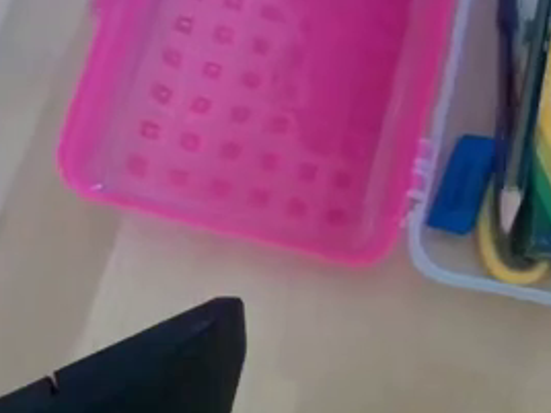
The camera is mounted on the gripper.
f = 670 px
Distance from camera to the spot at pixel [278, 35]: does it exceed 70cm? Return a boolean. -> false
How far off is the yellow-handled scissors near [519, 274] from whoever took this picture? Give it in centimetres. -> 27.8cm
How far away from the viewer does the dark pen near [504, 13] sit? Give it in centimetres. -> 30.9cm
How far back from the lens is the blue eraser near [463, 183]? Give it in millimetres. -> 289mm
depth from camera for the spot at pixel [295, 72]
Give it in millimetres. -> 316mm
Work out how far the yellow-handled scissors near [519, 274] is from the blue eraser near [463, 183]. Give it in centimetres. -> 4.7cm
